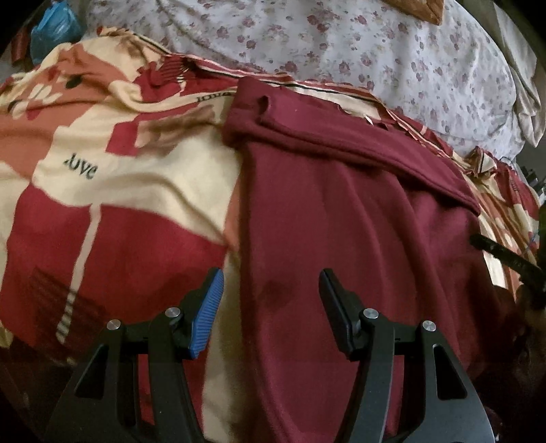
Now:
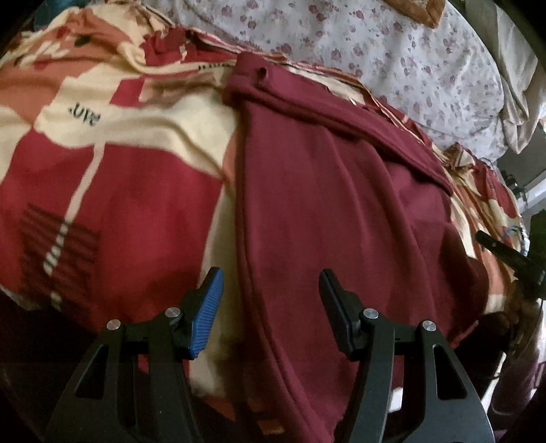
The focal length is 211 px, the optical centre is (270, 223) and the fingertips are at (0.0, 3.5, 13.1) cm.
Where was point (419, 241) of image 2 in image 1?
[442, 278]
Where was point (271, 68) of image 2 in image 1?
[275, 95]
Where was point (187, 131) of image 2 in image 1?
[183, 189]
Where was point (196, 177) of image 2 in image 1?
[196, 244]
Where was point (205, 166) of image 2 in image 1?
[205, 231]
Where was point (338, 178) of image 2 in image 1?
[356, 225]
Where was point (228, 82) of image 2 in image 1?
[227, 119]
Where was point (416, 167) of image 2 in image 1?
[441, 191]
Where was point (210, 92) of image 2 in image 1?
[209, 131]
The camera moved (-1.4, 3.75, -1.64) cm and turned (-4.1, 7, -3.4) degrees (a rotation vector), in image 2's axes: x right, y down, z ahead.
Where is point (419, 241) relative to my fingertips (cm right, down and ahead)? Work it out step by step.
Match in image 1: (442, 278)
Lens distortion: too large to triangulate
Depth by eye ≈ 19.1 cm
Right of the camera ≈ 16.4 cm
Down from the camera ≈ 2.0 cm
Offset = (right, down, depth) - fingertips = (16.4, 2.0, 19.1) - (0.0, 3.5, 13.1) = (16.4, -1.5, 6.0) cm
If I closed now, would that point be between the fingertips? no
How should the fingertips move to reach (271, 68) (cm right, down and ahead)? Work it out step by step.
Match in image 1: (275, 95)
Lens distortion: large, but it has little effect on this depth
Corrected for the turn = (275, 95) rotated by (4.1, -7, 3.4) degrees = (257, 73)
Parallax in x = 257 - 271 = -14 px
Pixels from centre = 257 - 270 = -13 px
Depth = (focal length * move right - pixels from centre * move ahead) / parallax = (211 * (-1.4) - (-13) * (-1.64)) / (-14) = (-295.4 - 21.32) / (-14) = -316.72 / (-14) = 22.6 cm
Right of the camera ≈ 0.1 cm
Down from the camera ≈ -20.9 cm
Offset = (right, down, depth) - fingertips = (0.1, -20.9, 22.6) - (0.0, 3.5, 13.1) = (0.1, -24.4, 9.5) cm
If I closed now, would that point be between the fingertips? no
